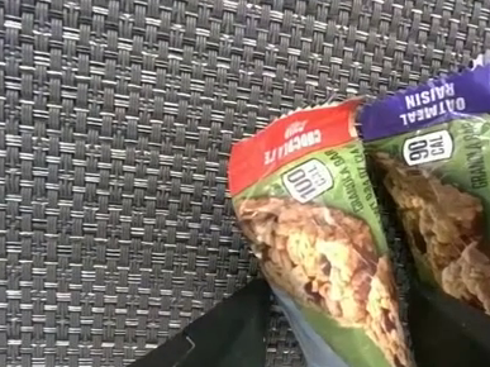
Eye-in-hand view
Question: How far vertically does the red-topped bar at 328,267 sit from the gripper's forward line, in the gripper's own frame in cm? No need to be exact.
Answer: up by 2 centimeters

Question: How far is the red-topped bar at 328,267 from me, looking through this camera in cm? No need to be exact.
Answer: 8 centimeters

